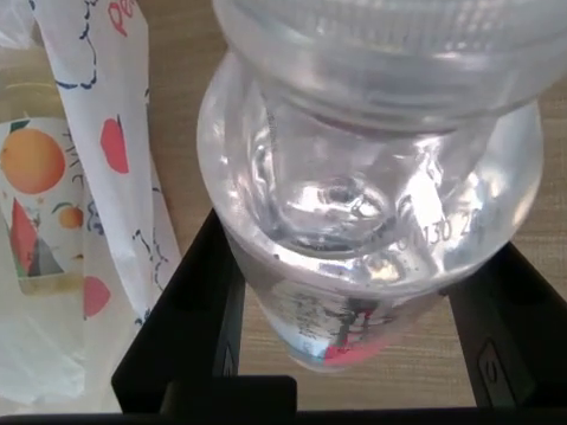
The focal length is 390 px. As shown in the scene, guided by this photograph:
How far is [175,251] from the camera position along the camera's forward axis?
11.47 inches

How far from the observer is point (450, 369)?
25.2cm

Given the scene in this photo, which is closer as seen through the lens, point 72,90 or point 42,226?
point 72,90

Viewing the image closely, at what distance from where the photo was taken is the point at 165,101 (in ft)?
0.98

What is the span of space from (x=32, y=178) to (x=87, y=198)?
38 mm

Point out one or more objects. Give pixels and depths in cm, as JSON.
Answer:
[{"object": "juice bottle", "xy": [34, 201], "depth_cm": 27.4}]

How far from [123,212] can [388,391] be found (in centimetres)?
21.2

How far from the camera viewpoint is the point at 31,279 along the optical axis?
0.28m

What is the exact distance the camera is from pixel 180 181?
301mm

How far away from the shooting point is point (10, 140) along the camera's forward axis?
0.891ft

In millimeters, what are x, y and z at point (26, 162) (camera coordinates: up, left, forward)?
(34, 174, 272)

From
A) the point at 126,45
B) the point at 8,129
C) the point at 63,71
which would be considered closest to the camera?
the point at 63,71

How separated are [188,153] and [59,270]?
0.399 ft

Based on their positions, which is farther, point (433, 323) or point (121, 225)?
point (433, 323)

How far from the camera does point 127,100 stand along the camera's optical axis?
0.20 m

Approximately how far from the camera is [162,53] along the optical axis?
29.9 cm

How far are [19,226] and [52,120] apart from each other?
0.252 feet

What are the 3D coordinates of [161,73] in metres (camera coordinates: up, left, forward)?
(0.105, 0.092, 0.300)
